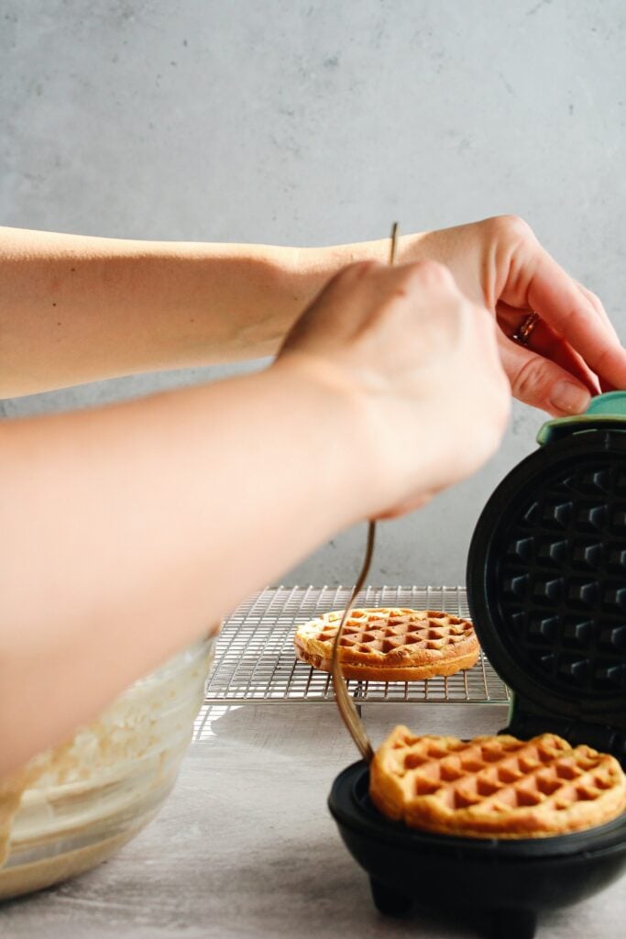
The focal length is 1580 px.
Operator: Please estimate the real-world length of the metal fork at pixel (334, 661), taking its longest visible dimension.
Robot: 0.199 m
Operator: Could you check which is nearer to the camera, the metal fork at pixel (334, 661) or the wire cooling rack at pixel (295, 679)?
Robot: the metal fork
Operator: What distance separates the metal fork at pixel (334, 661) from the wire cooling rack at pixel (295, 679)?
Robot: 0.256 m
